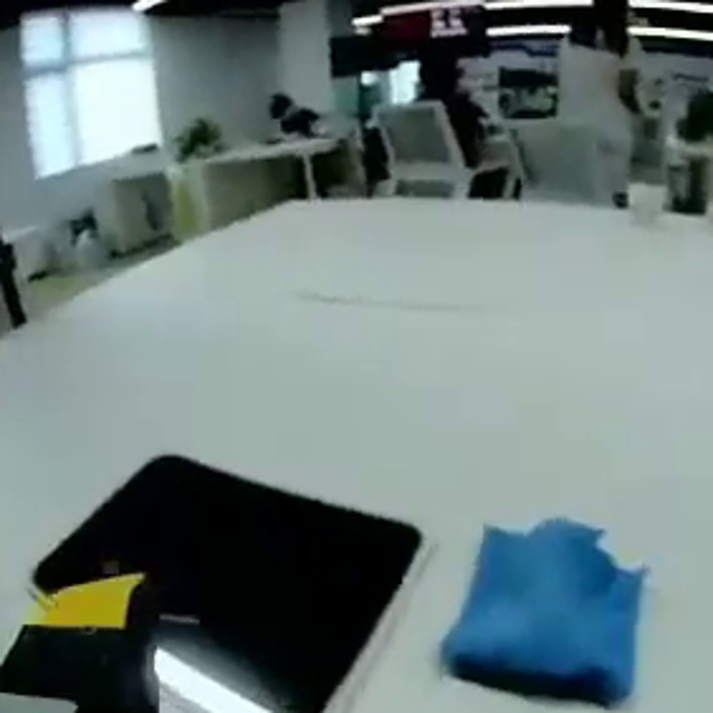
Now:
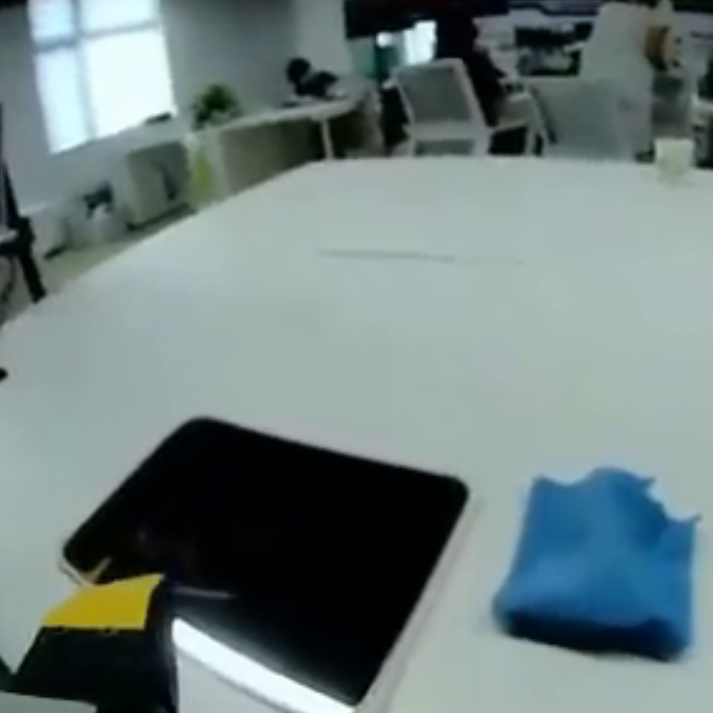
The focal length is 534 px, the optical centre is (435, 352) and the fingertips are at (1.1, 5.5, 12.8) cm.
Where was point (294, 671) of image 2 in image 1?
[249, 698]
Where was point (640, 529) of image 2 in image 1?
[589, 580]
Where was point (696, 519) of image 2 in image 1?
[643, 571]
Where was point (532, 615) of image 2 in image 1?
[477, 660]
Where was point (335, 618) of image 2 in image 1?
[290, 650]
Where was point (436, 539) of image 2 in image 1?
[389, 581]
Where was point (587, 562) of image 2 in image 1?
[534, 610]
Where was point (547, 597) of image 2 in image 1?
[493, 643]
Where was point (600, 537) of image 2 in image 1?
[548, 587]
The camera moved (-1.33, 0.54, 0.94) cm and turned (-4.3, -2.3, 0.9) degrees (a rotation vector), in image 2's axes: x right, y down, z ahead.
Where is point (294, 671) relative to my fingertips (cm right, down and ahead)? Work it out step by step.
Match in image 1: (249, 698)
Lens distortion: too large to triangulate
Depth ≈ 20.5 cm
Right of the camera ≈ -6.4 cm
Down from the camera ≈ 14.5 cm
Offset = (right, down, depth) - fingertips = (-6.4, 14.5, 20.5) - (1.1, 5.5, 12.8) = (-7.5, 9.0, 7.7) cm
If I closed now, would that point be between the fingertips? no
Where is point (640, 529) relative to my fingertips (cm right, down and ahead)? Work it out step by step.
Match in image 1: (589, 580)
Lens distortion: too large to triangulate
Depth ≈ 24.0 cm
Right of the camera ≈ 10.2 cm
Down from the camera ≈ 8.8 cm
Offset = (right, down, depth) - fingertips = (10.2, 8.8, 24.0) - (1.1, 5.5, 12.8) = (9.1, 3.3, 11.2) cm
If I closed now, would that point be between the fingertips? no
